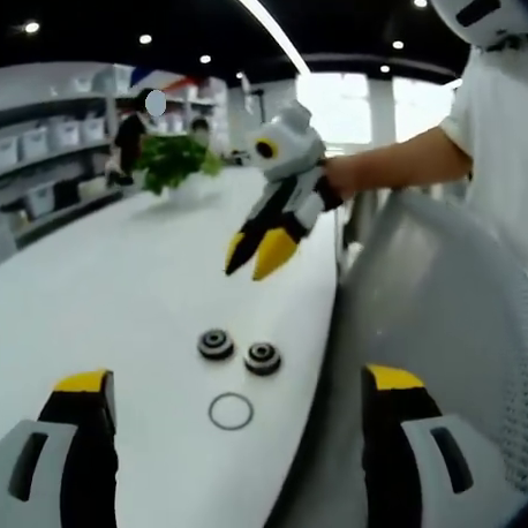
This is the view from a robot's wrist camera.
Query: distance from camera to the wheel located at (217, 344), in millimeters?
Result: Approximately 280 millimeters.
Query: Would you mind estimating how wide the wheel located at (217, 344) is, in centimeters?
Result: Roughly 4.3 centimeters.
